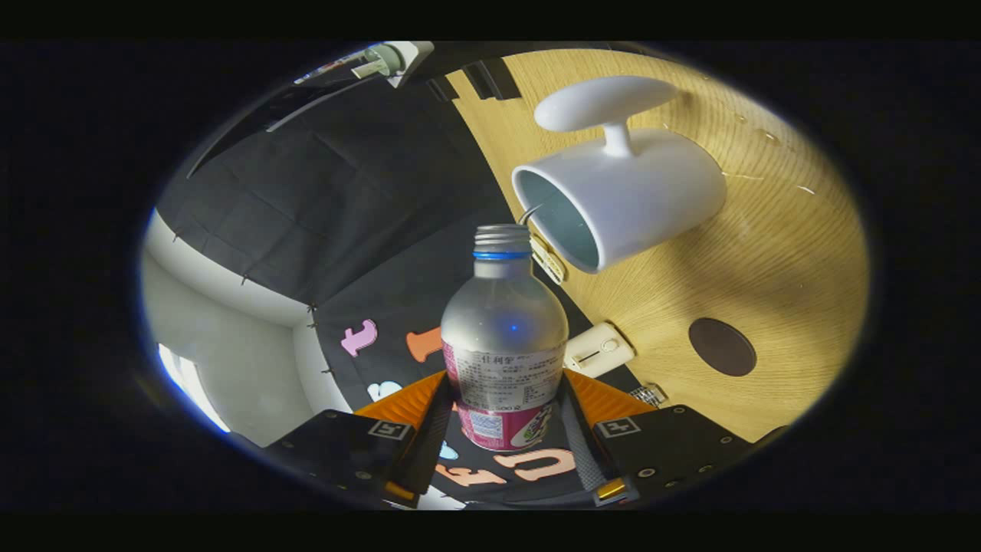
The estimated width of the bottle near (506, 323) is 6 cm.
In camera coordinates, the bottle near (506, 323) has a depth of 10 cm.
